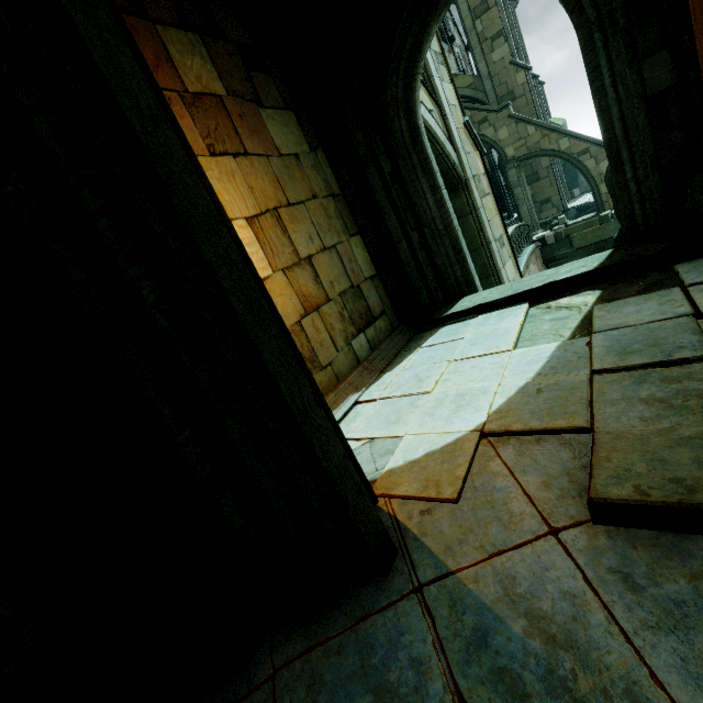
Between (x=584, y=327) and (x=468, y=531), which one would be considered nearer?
(x=468, y=531)

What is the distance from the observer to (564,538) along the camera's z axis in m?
1.93

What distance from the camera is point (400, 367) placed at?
5383 mm

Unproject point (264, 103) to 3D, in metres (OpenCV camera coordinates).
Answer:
(-1.26, -3.58, 5.07)

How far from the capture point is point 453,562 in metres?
2.09

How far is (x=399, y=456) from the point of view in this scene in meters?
3.26

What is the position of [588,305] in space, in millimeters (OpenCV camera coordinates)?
(3057, -589, 4539)

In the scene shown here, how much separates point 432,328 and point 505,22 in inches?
1048

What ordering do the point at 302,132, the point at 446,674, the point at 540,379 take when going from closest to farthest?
the point at 446,674 → the point at 540,379 → the point at 302,132

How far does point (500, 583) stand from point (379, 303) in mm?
4982

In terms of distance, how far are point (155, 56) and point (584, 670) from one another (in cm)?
604

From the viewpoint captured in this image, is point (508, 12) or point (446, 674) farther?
point (508, 12)

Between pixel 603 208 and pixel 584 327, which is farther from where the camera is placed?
pixel 603 208

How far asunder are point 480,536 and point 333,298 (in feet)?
12.9

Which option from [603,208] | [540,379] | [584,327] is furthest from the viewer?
[603,208]

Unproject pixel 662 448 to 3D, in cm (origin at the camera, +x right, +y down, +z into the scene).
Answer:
(183, 57, 207)

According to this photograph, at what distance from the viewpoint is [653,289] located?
13.7 ft

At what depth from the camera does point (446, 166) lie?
353 inches

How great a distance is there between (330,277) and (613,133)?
4526mm

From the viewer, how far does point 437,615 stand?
1.86 metres

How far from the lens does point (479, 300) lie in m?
6.14

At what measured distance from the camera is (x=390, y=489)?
2.90 metres

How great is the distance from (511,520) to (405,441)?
1.36 m
